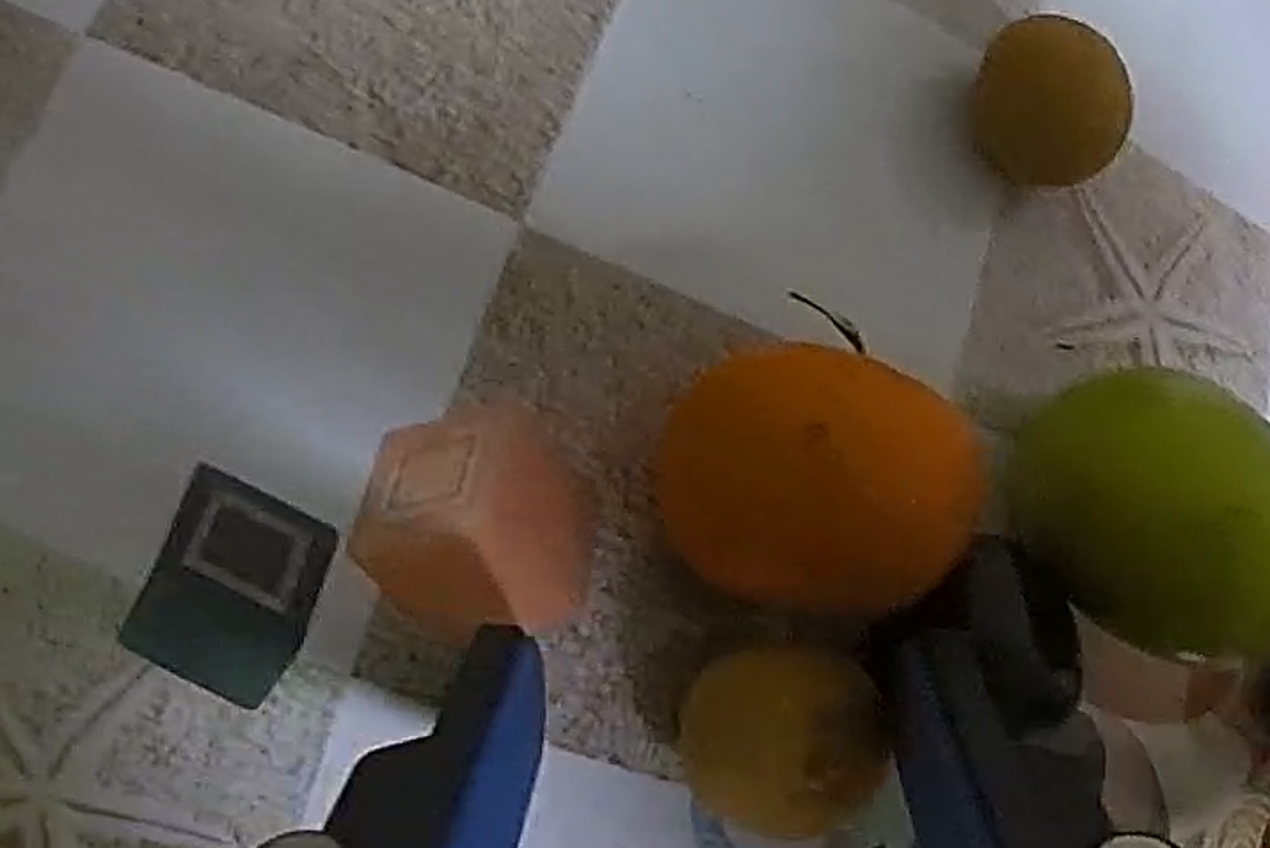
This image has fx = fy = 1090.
Prompt: After swapping the orange at pixel (814, 482) with the green fruit at pixel (1169, 507), is the orange at pixel (814, 482) on the left or right side of the green fruit at pixel (1169, 507), as seen by the camera?
a: right b: left
Response: a

Prompt: If I add a logo on one half, which half makes it overlap the green fruit at pixel (1169, 507), left or right?
a: left b: right
Response: b

